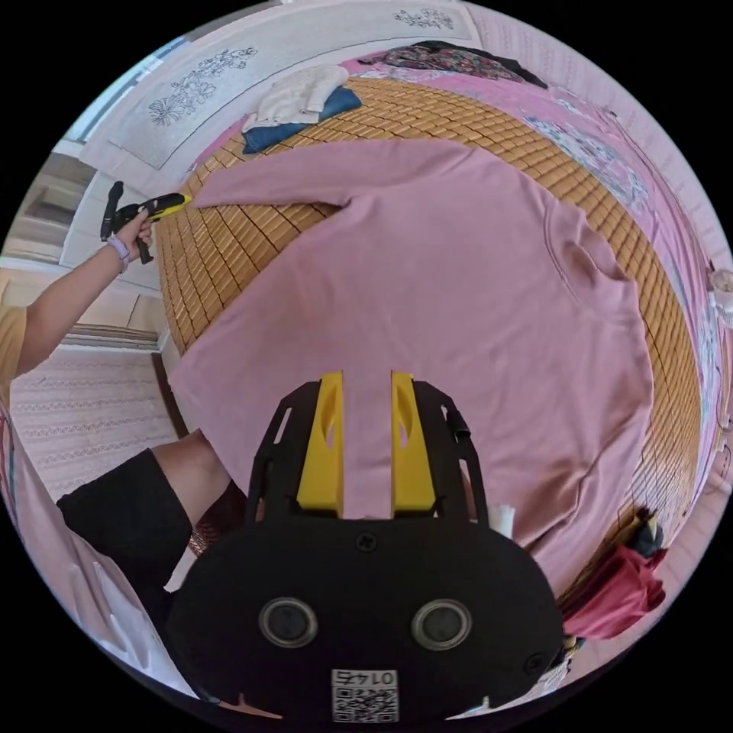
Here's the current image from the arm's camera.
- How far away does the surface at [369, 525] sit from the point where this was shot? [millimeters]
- 47 millimeters
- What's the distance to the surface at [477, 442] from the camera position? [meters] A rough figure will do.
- 0.21 meters
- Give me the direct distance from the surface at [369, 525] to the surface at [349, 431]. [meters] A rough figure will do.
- 0.19 meters
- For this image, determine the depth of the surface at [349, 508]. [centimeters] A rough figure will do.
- 24 centimeters
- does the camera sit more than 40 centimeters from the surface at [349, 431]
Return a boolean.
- false
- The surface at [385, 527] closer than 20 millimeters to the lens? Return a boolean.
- false
